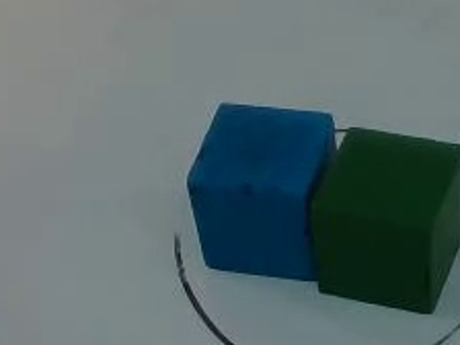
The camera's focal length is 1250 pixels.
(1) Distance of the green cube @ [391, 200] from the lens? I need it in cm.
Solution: The depth is 47.5 cm.
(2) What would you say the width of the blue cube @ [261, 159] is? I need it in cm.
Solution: 4.9 cm wide.
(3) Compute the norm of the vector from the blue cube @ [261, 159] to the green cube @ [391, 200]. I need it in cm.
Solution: Somewhere around 5.7 cm.
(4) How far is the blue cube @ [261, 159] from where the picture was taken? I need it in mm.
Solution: 493 mm or so.
